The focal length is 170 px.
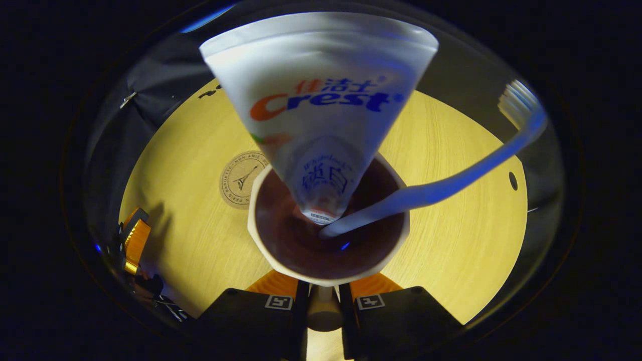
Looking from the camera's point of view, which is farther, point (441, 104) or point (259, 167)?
point (441, 104)

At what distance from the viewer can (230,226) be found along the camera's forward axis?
183mm

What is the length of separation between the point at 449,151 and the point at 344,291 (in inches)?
10.86

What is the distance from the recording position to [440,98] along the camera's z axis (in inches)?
9.27

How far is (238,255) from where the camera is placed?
168 millimetres

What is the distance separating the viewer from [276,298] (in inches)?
2.47

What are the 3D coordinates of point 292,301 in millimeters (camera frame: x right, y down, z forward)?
(-15, 69, 63)

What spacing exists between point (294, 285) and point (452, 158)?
0.286 m

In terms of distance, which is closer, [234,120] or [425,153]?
[425,153]

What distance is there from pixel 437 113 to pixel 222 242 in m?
0.456

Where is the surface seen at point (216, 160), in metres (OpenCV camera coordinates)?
(-0.172, -0.046, 0.223)

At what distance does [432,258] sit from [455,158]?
184mm

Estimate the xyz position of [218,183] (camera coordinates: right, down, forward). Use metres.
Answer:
(-0.154, -0.002, 0.207)

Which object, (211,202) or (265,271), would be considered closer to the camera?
(265,271)

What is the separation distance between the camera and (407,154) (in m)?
0.205

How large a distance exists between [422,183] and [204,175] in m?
0.328

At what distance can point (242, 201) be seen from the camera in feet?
0.639

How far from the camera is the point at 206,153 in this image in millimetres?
231

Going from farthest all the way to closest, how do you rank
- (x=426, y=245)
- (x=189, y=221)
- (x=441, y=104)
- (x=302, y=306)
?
(x=441, y=104) > (x=189, y=221) > (x=426, y=245) > (x=302, y=306)

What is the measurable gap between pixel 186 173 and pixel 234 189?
133 mm

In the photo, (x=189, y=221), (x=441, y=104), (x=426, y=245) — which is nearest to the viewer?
(x=426, y=245)

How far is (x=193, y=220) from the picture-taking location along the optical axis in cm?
18.8

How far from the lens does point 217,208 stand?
0.193 metres
